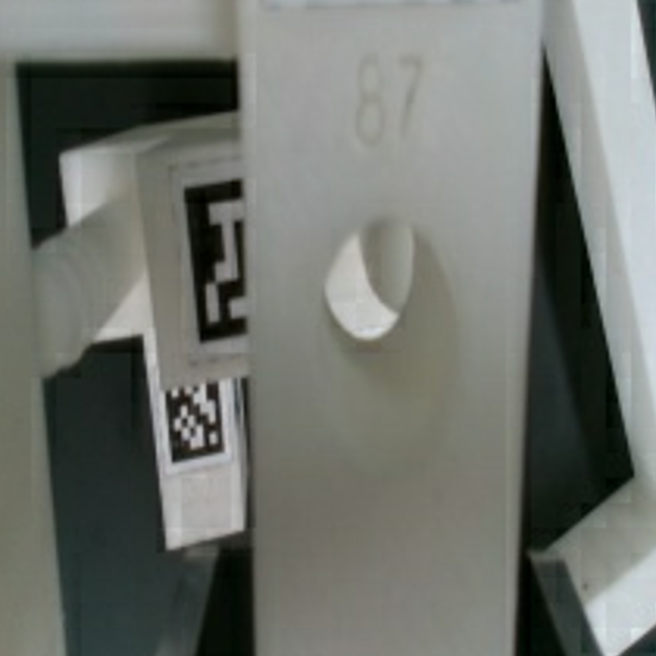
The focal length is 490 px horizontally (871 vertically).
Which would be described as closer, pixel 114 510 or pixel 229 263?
pixel 229 263

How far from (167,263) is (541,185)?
16.4 centimetres

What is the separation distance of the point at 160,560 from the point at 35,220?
0.10 metres

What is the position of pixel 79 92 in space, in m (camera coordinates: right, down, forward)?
(-0.099, -0.053, 0.199)

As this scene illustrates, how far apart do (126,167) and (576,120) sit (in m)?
0.17

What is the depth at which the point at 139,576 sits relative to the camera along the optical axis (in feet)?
0.77

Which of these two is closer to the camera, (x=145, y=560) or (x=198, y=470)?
(x=198, y=470)

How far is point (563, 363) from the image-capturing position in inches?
8.77

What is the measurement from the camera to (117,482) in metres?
0.23

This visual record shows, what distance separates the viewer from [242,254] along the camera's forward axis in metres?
0.11

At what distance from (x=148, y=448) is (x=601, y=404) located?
207 mm

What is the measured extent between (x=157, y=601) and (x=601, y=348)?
0.707ft

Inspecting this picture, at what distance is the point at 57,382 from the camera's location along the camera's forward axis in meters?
0.22

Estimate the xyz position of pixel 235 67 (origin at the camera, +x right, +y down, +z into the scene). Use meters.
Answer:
(-0.037, -0.060, 0.201)

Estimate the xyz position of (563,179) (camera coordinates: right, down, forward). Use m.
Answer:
(0.101, -0.036, 0.210)

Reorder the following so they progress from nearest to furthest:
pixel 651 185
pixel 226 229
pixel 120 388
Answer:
1. pixel 226 229
2. pixel 651 185
3. pixel 120 388

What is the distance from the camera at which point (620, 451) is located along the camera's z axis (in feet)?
0.76

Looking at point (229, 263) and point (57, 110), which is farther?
point (57, 110)

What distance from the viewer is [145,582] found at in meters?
0.23

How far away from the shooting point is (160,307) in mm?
111

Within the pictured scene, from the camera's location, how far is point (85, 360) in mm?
217

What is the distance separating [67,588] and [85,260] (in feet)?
0.54

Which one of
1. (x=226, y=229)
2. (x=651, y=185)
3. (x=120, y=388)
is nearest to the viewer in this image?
(x=226, y=229)
